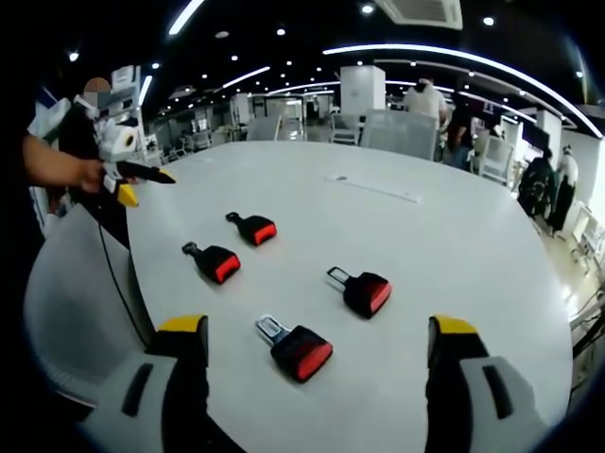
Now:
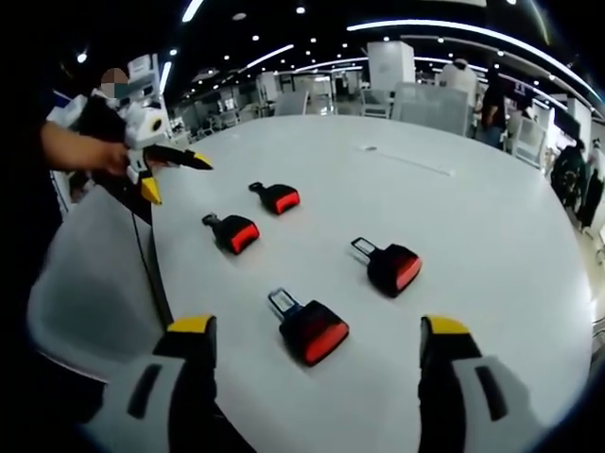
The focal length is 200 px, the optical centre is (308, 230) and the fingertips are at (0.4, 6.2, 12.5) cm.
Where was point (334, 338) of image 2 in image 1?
[320, 357]
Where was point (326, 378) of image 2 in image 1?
[315, 394]
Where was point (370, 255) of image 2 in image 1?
[345, 283]
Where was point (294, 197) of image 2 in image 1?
[271, 229]
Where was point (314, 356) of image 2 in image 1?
[304, 373]
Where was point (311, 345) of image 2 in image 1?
[301, 364]
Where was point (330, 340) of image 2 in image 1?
[317, 359]
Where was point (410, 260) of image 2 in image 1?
[381, 285]
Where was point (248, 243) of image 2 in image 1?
[230, 273]
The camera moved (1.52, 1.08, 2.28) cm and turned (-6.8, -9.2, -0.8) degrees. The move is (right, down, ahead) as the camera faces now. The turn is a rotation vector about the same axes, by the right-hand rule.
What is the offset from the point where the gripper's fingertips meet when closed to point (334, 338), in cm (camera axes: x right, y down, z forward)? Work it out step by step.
In image 1: (320, 357)
Lens distortion: large, but it mostly cancels out here
Without the rotation = (320, 357) rotated by (6.8, 9.2, 0.8) degrees = (349, 328)
Shift in x = 349 - 334 = 15 px
Pixels from centre = 349 - 308 = 41 px
Depth = (focal length * move right - pixels from centre * move ahead) / shift = (200 * 1.52 - 41 * 2.28) / 15 = (304 - 93.48) / 15 = 210.52 / 15 = 14.0 cm
Right of the camera: about 2.0 cm
Down from the camera: about 8.5 cm
Offset = (right, down, depth) - fingertips = (2.0, 8.5, 14.0) - (0.4, 6.2, 12.5) = (1.6, 2.3, 1.5) cm
Would closing now pinch that exact spot? no
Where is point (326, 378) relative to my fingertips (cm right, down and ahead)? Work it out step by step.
In image 1: (315, 394)
Lens distortion: too large to triangulate
Estimated depth: about 13.7 cm
Right of the camera: about 1.5 cm
Down from the camera: about 12.8 cm
Offset = (right, down, depth) - fingertips = (1.5, 12.8, 13.7) - (0.4, 6.2, 12.5) = (1.1, 6.6, 1.2) cm
Would closing now pinch that exact spot? no
